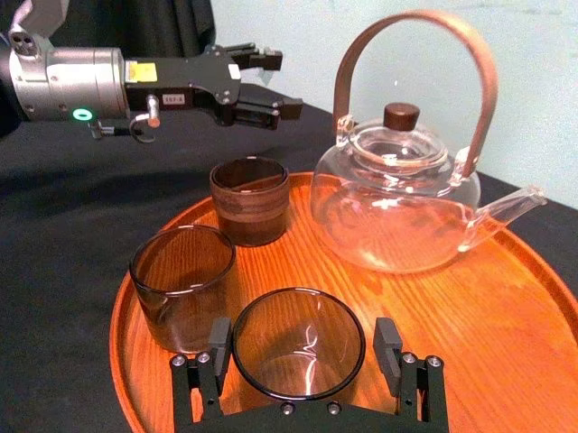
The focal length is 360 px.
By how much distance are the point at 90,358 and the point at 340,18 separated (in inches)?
22.77

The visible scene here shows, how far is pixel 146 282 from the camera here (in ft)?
0.778

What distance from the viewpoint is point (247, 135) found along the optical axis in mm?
558

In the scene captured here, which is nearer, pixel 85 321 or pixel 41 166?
pixel 85 321

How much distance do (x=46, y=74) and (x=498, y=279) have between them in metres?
0.393

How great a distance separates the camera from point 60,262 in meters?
0.315

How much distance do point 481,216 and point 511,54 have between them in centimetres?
24.5

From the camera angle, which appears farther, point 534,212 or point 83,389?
point 534,212

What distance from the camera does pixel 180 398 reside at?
0.140m

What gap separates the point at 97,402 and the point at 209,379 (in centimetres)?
11.3

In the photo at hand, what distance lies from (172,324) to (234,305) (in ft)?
0.145

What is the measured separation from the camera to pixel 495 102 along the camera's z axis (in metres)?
0.229

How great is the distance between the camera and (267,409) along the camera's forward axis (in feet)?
0.401

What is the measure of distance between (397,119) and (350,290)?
0.137 m

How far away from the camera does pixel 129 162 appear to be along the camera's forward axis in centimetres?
48.4

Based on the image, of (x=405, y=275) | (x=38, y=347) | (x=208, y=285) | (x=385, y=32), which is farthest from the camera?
(x=385, y=32)

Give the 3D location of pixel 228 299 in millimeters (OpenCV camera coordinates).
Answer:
(-41, 50, 231)

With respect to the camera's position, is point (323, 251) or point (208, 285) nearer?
point (208, 285)

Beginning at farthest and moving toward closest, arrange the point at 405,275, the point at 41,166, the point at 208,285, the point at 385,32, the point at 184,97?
1. the point at 385,32
2. the point at 41,166
3. the point at 184,97
4. the point at 405,275
5. the point at 208,285

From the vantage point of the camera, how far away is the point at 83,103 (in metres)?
0.286

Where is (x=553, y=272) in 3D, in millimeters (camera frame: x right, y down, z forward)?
(204, 40, 274)

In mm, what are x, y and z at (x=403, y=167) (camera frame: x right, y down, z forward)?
(83, -41, 264)

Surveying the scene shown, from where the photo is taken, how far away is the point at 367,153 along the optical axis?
0.277m
